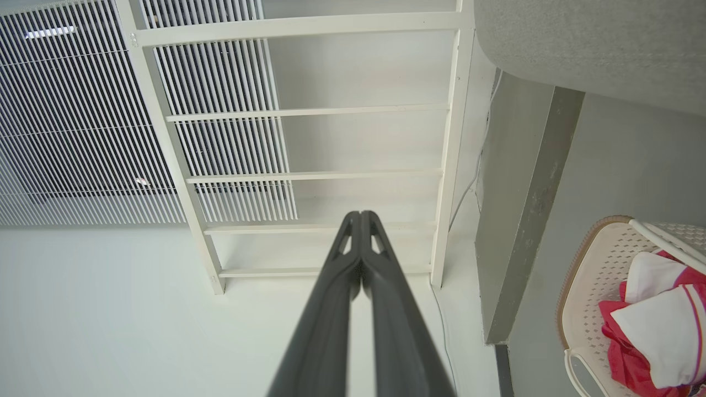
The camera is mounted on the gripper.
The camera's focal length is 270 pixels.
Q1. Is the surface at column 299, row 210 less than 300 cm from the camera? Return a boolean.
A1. True

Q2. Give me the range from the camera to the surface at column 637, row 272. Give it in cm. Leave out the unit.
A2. 41.7

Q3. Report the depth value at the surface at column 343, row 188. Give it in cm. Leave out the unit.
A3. 113.9

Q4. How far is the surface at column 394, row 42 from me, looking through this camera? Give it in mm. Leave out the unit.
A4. 911

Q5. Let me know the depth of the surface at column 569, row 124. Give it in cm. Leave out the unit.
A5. 62.4

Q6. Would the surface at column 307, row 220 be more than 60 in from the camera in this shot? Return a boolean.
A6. False

